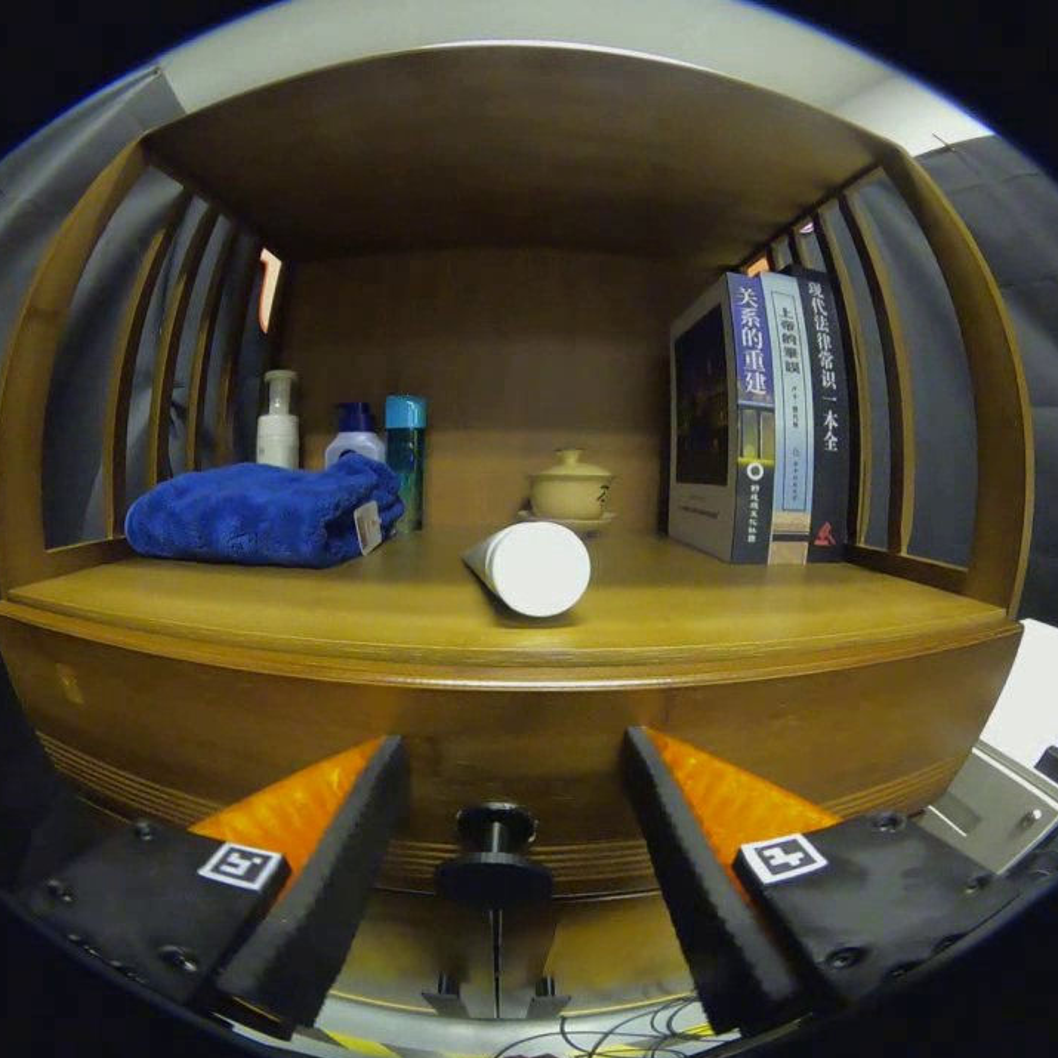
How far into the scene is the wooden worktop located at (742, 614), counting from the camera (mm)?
About 207 mm
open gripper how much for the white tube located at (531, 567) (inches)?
About 1.8 in
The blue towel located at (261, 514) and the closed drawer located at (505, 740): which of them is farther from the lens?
The blue towel
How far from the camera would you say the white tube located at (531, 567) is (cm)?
About 19.5 cm
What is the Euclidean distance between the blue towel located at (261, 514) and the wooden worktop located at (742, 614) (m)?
About 0.296 m
